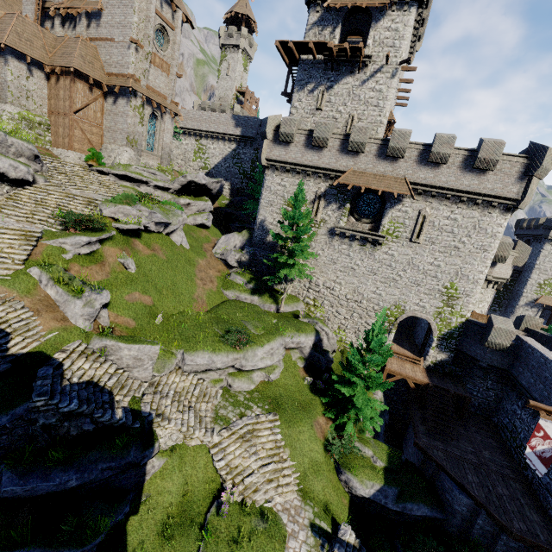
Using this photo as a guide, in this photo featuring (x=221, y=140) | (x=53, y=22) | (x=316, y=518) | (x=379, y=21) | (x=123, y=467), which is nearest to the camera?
(x=123, y=467)

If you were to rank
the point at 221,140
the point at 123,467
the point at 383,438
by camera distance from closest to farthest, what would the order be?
the point at 123,467 < the point at 383,438 < the point at 221,140

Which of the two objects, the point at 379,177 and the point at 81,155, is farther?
the point at 81,155

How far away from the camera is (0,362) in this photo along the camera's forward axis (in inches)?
411

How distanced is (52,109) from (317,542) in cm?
3650

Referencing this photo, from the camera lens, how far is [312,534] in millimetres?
12383

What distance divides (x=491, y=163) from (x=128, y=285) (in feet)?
84.2

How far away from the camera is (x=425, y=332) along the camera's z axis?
85.4 ft

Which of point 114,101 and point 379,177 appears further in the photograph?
point 114,101

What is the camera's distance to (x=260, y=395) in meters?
17.4

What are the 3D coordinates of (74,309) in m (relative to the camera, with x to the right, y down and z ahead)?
(-9.76, 1.61, 13.38)

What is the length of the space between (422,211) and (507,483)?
59.1ft

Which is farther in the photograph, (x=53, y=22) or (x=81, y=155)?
(x=53, y=22)

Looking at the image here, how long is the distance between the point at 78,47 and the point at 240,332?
28081 mm

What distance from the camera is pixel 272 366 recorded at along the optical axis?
18.8 meters

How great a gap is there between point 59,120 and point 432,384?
38.2 metres

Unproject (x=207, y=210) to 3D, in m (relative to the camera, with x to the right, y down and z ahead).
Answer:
(-7.79, -7.40, 31.38)

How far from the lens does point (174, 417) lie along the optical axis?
1327 cm

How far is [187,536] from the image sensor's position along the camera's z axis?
36.3 ft

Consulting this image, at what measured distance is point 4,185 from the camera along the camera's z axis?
677 inches

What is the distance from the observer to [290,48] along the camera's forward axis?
26.5 meters

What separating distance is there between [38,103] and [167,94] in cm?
1130

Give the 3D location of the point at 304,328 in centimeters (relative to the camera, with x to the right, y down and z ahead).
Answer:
(212, 395, 2091)
